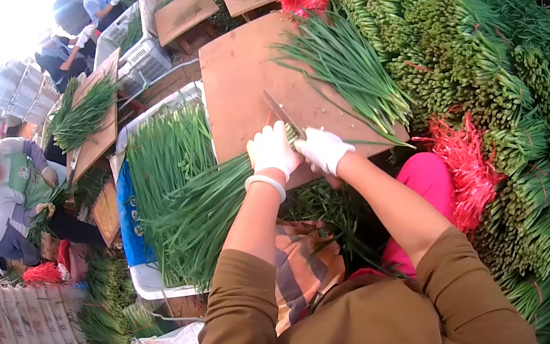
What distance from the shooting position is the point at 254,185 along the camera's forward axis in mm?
410

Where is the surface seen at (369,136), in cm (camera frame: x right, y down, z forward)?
(21.4, -8.0, 49.8)

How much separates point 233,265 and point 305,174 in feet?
1.013

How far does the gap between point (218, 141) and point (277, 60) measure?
281mm

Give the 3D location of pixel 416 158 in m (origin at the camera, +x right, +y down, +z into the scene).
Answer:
(0.289, -0.028, 0.415)

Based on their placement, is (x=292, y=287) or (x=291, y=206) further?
(x=291, y=206)

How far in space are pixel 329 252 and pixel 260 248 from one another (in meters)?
0.284

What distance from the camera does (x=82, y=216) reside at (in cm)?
109.1

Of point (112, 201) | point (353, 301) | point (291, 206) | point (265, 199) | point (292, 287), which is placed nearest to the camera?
point (353, 301)

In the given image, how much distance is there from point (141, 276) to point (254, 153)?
0.603 metres

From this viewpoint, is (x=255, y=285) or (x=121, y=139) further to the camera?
(x=121, y=139)

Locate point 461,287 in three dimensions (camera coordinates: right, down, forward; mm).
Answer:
(194, 120, 164)

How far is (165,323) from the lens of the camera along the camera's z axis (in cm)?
83.3

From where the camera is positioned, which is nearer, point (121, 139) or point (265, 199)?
point (265, 199)

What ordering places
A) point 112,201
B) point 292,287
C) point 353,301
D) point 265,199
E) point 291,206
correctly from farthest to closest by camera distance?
1. point 112,201
2. point 291,206
3. point 292,287
4. point 265,199
5. point 353,301

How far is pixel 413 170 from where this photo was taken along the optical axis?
41.4 centimetres

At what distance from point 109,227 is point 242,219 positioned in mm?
878

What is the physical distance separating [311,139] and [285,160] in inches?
2.54

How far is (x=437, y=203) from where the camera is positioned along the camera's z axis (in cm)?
36.7

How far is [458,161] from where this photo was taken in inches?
13.65

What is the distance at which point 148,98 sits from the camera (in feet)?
4.369

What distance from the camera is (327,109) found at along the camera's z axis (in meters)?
0.539

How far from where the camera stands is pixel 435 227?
24.3 centimetres
